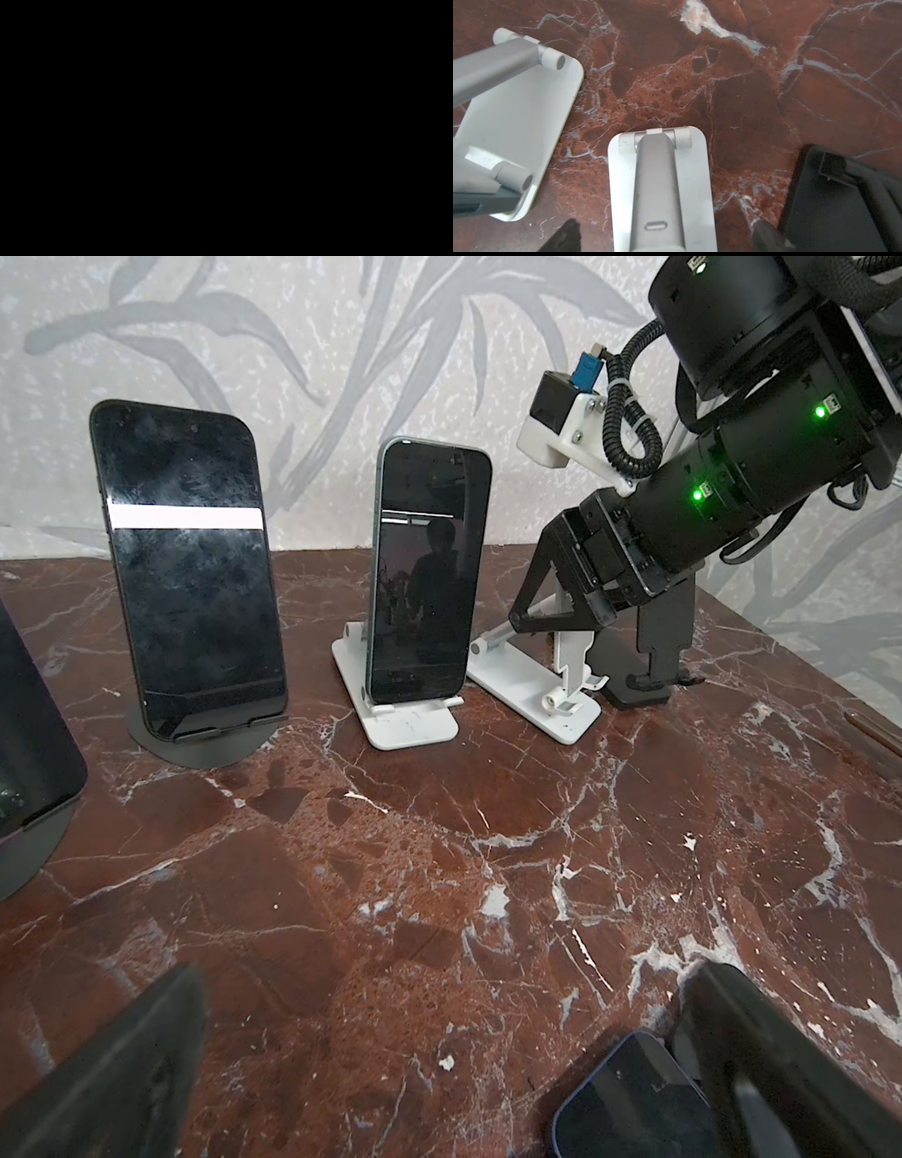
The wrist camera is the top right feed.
| horizontal and vertical fingertip correction for the empty white stand seen at <664, 175> | left: 0.1 cm; up: 0.6 cm |
| TCP to the empty white stand seen at <664, 175> along tool axis | 2.3 cm |
